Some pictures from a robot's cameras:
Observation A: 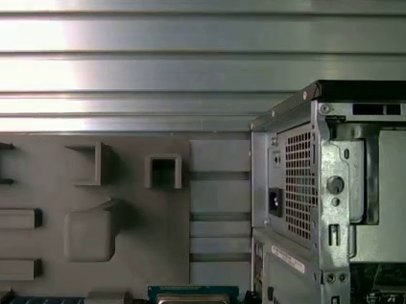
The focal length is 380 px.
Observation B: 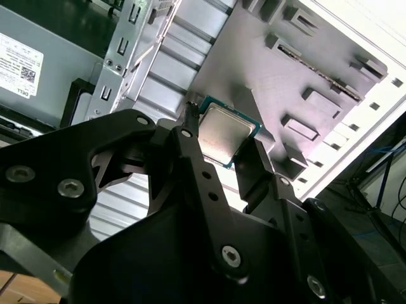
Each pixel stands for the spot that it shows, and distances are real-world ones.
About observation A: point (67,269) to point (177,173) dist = 14.6 centimetres
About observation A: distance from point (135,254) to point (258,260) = 11.4 centimetres
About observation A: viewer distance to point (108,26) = 37.6 centimetres
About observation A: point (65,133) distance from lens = 36.6 centimetres
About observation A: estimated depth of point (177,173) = 32.8 centimetres
